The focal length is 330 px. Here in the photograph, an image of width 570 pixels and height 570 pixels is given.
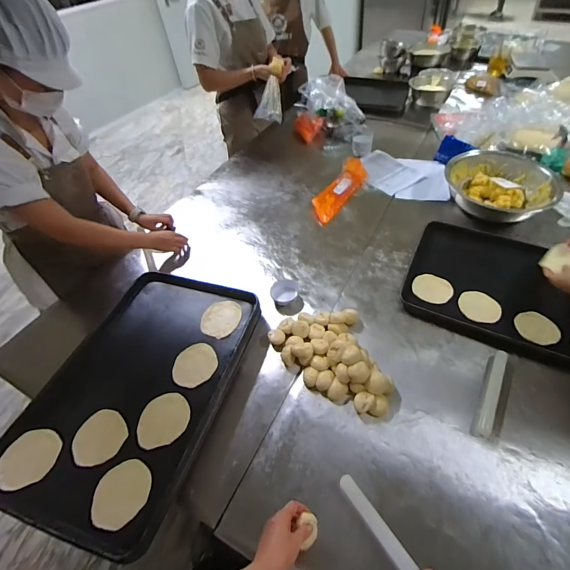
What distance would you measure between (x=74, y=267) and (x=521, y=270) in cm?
134.3

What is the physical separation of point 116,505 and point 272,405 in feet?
1.11

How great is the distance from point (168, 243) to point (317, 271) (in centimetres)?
51.5

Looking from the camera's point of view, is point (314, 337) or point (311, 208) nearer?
point (314, 337)

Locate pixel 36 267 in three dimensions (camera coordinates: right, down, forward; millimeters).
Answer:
(-727, -55, 1048)

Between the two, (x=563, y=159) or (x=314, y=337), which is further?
(x=563, y=159)

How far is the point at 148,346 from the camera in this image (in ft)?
2.94

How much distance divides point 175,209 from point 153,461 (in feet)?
2.86

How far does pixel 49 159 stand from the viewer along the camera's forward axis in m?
0.93

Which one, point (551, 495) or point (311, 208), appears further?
point (311, 208)

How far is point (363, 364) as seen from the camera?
0.80 m

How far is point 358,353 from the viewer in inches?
31.90

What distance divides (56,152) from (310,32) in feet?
4.95

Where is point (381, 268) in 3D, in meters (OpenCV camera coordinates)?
(0.310, -0.053, 1.038)

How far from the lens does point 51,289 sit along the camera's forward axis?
1.09 metres

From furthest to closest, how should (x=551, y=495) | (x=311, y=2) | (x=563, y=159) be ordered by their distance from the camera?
(x=311, y=2)
(x=563, y=159)
(x=551, y=495)

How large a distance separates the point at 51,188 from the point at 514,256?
4.281 ft

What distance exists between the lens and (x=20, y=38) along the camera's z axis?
2.301 feet

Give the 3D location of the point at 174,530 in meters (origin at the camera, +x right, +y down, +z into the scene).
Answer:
(-0.390, 0.877, 1.311)

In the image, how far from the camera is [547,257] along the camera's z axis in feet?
2.96

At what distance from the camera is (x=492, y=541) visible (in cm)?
62.8

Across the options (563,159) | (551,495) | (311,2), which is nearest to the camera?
(551,495)

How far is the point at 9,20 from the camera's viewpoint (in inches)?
26.78
